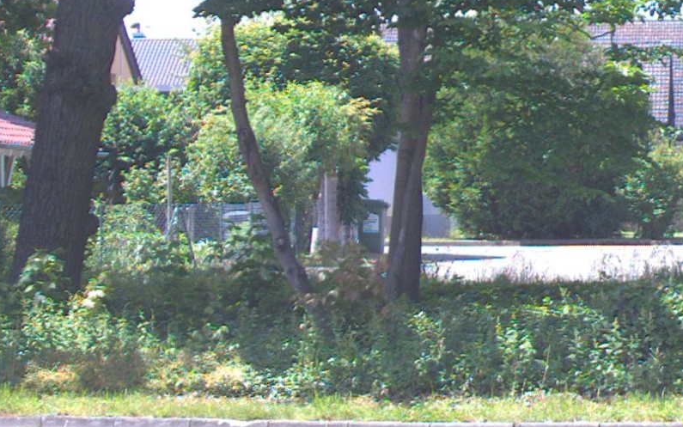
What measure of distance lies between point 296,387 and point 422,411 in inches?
58.3

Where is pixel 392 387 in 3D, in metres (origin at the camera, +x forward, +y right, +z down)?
(18.85, 0.33, 1.11)

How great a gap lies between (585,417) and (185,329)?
6.98 meters

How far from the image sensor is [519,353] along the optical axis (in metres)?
18.8

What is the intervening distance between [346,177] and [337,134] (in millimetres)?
3630

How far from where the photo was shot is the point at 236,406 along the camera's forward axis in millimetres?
18459

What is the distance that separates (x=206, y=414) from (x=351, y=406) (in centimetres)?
92

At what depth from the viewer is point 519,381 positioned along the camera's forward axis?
18624 millimetres

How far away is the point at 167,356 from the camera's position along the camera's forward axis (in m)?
20.0

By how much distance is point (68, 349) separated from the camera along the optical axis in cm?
2027

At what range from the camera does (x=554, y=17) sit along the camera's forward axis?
2012 centimetres

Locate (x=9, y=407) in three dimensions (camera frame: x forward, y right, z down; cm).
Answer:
(1888, -211, 122)

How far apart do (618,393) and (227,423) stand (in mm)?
2488

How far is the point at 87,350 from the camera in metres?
20.4

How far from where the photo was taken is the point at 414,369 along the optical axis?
18831 mm

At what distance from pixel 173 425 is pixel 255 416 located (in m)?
0.50

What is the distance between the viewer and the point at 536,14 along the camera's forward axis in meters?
20.0

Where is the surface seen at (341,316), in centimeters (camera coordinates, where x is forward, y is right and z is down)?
(2074, 0, 72)
